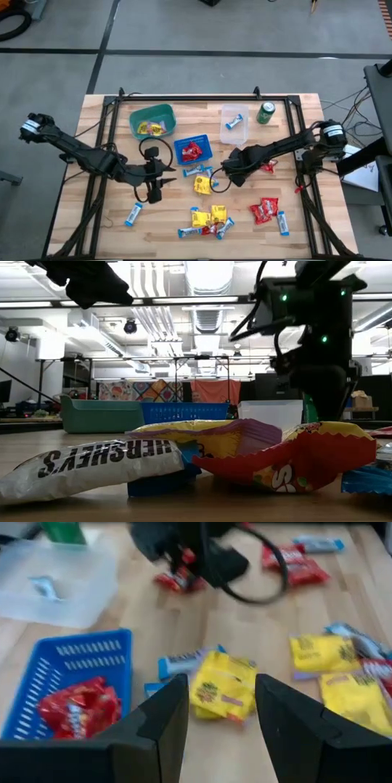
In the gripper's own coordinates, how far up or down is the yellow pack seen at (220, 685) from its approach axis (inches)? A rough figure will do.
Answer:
4 down
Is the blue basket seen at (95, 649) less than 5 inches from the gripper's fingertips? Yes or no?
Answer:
no
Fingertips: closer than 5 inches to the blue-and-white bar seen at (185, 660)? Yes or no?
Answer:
no
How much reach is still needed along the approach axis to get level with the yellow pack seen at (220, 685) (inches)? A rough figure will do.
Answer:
6
